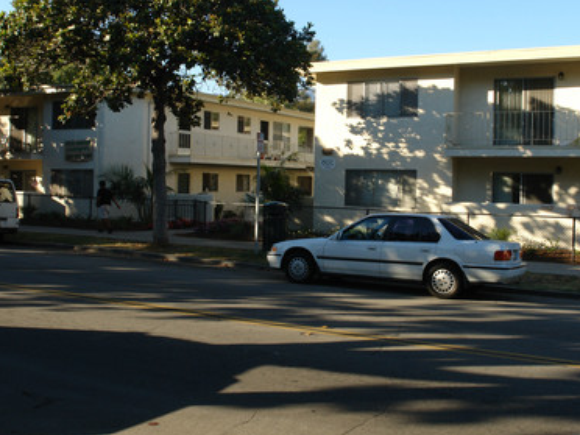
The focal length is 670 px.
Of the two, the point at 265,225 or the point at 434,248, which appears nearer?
the point at 434,248

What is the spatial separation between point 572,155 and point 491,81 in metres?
3.71

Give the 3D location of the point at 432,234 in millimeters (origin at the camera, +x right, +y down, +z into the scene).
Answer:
(2563, 306, 11990)

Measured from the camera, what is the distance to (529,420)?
17.5 ft

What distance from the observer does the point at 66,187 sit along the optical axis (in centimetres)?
2913

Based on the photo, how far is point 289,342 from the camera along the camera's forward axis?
7.92m

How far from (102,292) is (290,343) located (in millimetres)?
4809

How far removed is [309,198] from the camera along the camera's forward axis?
26481mm

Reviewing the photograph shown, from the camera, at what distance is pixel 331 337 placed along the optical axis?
823 cm

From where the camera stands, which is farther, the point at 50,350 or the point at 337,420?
the point at 50,350

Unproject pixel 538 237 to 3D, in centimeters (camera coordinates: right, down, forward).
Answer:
(707, 58, 1881)

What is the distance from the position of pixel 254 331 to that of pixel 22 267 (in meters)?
8.15

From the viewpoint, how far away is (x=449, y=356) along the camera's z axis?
290 inches

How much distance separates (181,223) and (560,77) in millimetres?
14490

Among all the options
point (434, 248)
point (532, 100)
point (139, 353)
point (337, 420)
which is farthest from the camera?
point (532, 100)

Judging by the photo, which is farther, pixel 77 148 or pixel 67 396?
pixel 77 148

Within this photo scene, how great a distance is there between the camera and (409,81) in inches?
827

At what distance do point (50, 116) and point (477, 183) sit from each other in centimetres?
1868

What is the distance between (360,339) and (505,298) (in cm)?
514

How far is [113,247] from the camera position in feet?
62.8

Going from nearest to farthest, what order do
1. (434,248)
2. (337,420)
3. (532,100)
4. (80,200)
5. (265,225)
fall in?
(337,420), (434,248), (265,225), (532,100), (80,200)

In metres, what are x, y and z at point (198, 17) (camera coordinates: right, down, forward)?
(-2.28, -5.00, 16.82)

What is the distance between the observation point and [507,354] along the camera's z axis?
7509 mm
